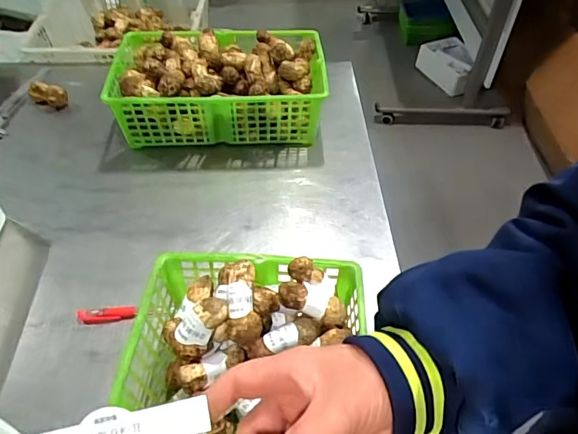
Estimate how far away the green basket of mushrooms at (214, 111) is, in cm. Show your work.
Opposite edges: (99, 95), (329, 92)
True span ~ 39.0 cm
Apparent span = sqrt((329 - 99)**2 + (95 - 92)**2) = 230 px
Focal length ~ 460 px
Distance = focal length * true span / apparent span = 460 * 39.0 / 230 = 78.0 cm
